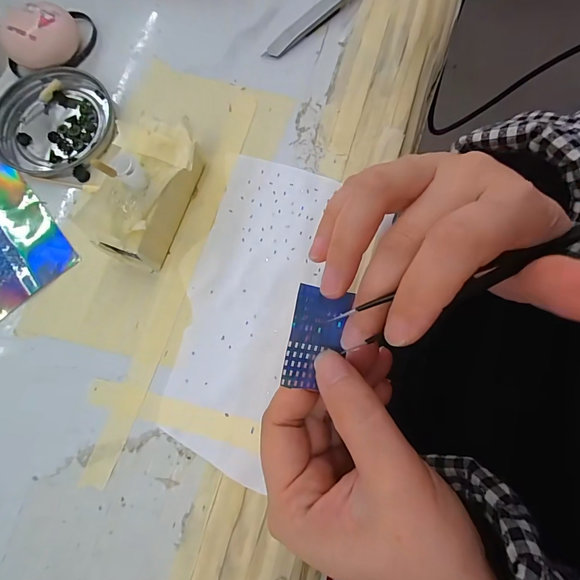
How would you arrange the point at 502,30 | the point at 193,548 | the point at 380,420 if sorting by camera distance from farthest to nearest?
the point at 502,30 → the point at 193,548 → the point at 380,420

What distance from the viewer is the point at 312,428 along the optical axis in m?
0.17

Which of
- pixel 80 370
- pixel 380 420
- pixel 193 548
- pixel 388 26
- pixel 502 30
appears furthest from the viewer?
pixel 502 30

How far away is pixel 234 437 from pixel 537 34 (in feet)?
6.03

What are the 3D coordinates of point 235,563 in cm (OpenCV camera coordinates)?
(-2.7, 13.7, 18.3)

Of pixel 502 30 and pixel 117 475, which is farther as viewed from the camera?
pixel 502 30

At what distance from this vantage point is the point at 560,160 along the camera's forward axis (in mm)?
181

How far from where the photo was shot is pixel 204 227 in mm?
229

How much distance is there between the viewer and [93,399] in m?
0.21

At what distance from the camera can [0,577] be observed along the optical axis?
0.646ft

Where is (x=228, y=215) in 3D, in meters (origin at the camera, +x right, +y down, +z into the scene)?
(-0.039, -0.047, 0.230)

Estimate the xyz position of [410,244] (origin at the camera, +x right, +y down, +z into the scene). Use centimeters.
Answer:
(4.4, -1.7, 13.0)

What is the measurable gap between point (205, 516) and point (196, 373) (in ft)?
0.24

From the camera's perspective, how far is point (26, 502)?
0.663 ft

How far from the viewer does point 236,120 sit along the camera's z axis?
246 millimetres

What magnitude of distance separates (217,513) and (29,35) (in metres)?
0.32

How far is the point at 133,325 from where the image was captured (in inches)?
8.60

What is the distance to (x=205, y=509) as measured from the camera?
19.4 centimetres

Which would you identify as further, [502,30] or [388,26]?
[502,30]

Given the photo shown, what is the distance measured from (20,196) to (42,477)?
172mm

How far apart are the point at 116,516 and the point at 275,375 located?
0.11m

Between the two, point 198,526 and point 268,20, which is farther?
point 268,20

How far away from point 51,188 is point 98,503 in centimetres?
19.4
